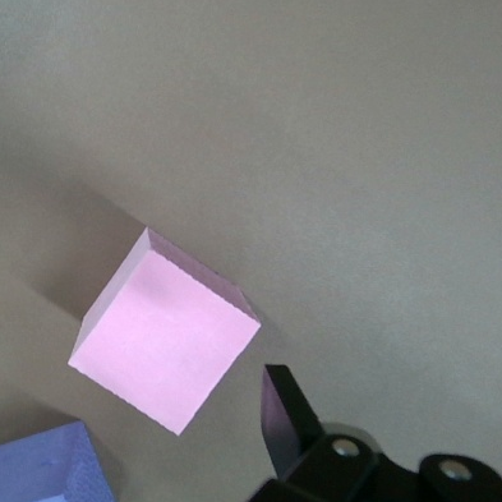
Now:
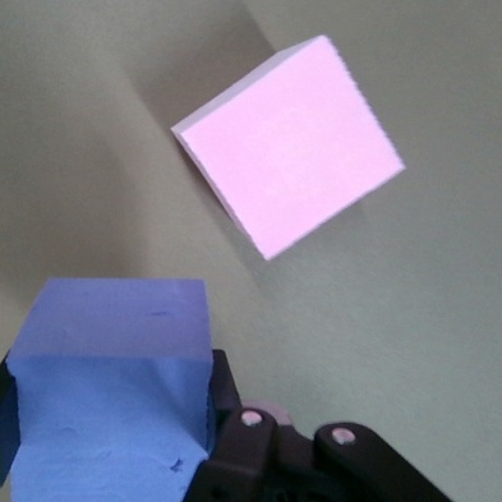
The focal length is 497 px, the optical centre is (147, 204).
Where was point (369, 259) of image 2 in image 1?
[295, 364]
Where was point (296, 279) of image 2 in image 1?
[238, 400]
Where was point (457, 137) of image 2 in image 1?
[328, 238]
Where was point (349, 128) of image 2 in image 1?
[199, 313]
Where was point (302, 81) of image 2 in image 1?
[145, 291]
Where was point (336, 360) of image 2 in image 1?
hidden
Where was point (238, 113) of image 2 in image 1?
[104, 332]
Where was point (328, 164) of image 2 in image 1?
[194, 345]
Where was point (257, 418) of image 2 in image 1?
on the gripper
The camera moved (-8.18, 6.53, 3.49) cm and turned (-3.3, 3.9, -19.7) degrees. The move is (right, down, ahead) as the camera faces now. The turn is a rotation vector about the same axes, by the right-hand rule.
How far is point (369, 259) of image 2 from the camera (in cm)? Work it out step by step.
In image 1: (295, 364)
Lens distortion: small
Without the rotation = (295, 364) rotated by (3.3, -3.9, 19.7) degrees = (202, 365)
Parallax in x = 202 - 369 = -167 px
Pixels from centre = 202 - 147 = 55 px
Depth = (focal length × move right - pixels from centre × move ahead) / parallax = (497 × (-8.18) - 55 × 3.49) / (-167) = (-4065.46 - 191.95) / (-167) = -4257.41 / (-167) = 25.5 cm
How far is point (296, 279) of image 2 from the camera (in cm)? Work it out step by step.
In image 1: (238, 400)
Lens distortion: small
Without the rotation = (238, 400) rotated by (3.3, -3.9, 19.7) degrees = (138, 380)
Parallax in x = 138 - 296 = -158 px
Pixels from centre = 138 - 147 = -9 px
Depth = (focal length × move right - pixels from centre × move ahead) / parallax = (497 × (-8.18) - (-9) × 3.49) / (-158) = (-4065.46 - (-31.41)) / (-158) = -4034.05 / (-158) = 25.5 cm
